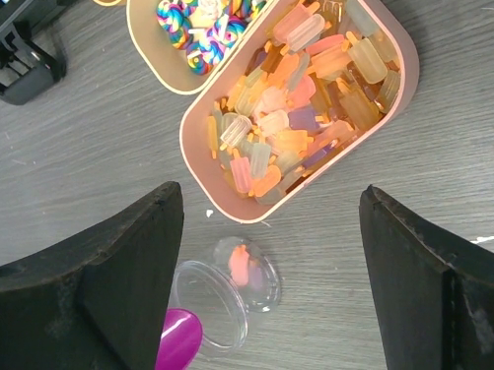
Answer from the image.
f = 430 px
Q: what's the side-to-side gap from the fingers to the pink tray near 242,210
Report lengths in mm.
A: Roughly 25 millimeters to the left.
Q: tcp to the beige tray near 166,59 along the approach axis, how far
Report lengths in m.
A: The beige tray near 166,59 is 0.193 meters ahead.
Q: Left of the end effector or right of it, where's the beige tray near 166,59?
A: Easy: left.
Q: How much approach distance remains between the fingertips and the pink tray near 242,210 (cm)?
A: 9.0 centimeters.
